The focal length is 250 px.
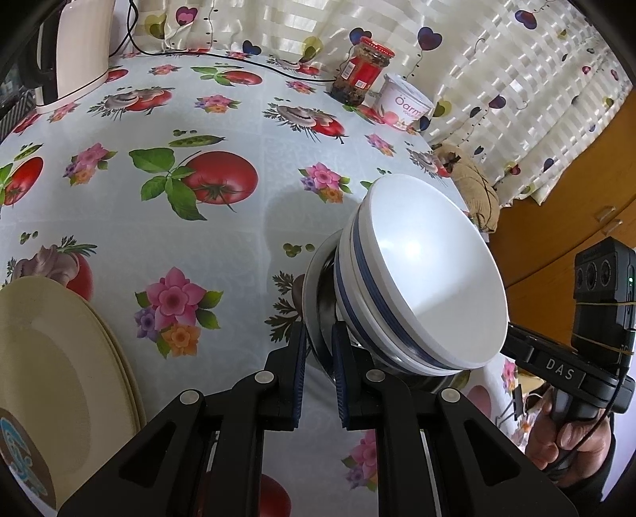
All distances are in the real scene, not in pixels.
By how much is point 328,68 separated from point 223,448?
61.4cm

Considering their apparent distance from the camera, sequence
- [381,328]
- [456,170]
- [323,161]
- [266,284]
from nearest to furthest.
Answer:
[381,328], [266,284], [323,161], [456,170]

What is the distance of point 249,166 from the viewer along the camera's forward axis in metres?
0.207

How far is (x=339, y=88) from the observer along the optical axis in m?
0.346

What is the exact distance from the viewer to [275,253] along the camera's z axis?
0.179 meters

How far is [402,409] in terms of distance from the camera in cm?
6.2

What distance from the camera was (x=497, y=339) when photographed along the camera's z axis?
0.103 m

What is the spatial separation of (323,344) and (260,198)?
134mm

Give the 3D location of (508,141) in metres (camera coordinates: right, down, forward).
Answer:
(0.685, -0.446, 0.580)

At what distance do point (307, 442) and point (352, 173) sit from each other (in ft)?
0.863

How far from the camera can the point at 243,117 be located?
0.239 meters

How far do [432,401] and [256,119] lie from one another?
30.4 cm

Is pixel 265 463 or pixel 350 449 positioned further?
pixel 350 449

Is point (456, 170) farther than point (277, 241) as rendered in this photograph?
Yes

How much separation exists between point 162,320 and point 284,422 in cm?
10.4

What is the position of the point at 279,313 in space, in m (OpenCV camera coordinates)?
(-0.024, 0.031, 0.161)

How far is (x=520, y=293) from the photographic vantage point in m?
0.729

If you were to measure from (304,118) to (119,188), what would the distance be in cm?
24.5

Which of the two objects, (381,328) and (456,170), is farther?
(456,170)

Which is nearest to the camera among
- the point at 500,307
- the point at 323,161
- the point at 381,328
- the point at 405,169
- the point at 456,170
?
the point at 381,328

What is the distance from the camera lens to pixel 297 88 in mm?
337

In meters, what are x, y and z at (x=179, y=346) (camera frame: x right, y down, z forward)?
(-0.082, 0.048, 0.125)

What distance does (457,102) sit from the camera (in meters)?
0.459
